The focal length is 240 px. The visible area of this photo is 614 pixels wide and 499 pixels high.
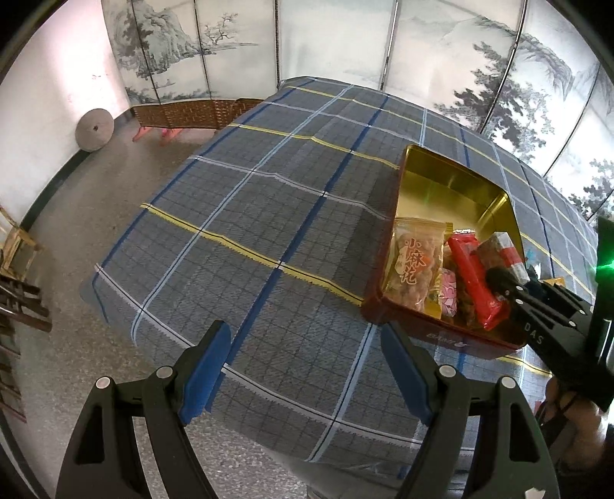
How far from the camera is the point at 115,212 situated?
3.591ft

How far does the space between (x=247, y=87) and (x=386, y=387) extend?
1.388 metres

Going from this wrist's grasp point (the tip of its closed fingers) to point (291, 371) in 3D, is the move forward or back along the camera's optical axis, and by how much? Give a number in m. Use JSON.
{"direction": "forward", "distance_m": 0.046}

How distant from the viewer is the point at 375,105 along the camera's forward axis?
0.434 meters

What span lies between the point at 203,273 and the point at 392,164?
0.297 metres

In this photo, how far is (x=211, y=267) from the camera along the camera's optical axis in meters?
0.224

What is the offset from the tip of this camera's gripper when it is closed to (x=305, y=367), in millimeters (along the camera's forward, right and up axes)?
(48, 0, -52)

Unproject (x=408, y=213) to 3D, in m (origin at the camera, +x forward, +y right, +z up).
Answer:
(0.272, 0.128, 0.059)

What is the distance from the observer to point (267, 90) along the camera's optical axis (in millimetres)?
986

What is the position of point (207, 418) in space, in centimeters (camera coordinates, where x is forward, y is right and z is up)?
(62.2, -33.7, -53.8)

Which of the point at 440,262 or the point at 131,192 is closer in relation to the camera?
the point at 440,262

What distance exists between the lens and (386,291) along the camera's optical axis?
0.180 m

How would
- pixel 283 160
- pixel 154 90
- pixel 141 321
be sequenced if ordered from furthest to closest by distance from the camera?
pixel 154 90
pixel 283 160
pixel 141 321

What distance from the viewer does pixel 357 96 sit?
454 millimetres

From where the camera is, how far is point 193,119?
1289 millimetres

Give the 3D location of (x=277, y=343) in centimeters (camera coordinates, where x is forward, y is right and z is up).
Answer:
(18.9, -2.4, -6.9)

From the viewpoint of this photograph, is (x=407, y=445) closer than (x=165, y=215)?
Yes

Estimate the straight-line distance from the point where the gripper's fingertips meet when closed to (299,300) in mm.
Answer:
80

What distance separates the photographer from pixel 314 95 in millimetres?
441

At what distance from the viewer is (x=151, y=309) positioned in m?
0.196

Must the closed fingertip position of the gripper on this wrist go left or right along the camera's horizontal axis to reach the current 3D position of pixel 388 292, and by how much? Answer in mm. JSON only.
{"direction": "right", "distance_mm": 66}

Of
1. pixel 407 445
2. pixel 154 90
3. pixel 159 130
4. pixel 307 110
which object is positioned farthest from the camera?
pixel 159 130

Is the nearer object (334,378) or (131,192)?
(334,378)

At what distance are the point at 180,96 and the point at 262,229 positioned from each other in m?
1.588

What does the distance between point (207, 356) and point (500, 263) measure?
0.243 meters

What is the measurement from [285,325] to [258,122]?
0.356m

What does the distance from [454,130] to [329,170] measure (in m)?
0.396
